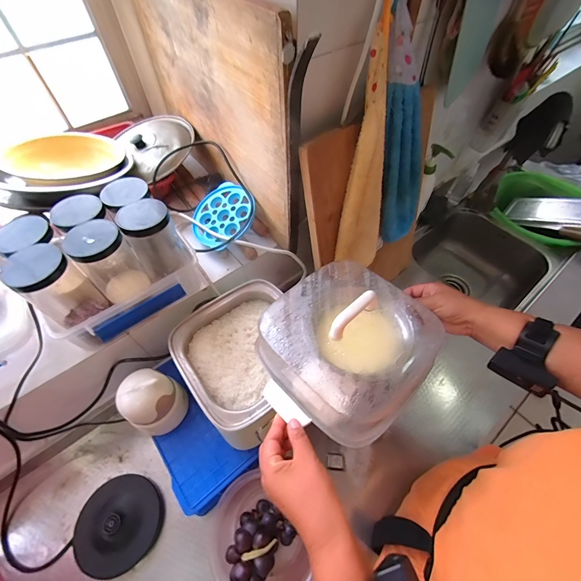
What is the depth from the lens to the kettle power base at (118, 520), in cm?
51.0
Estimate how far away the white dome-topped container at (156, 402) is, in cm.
50.5
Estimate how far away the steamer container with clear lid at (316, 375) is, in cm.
40.8
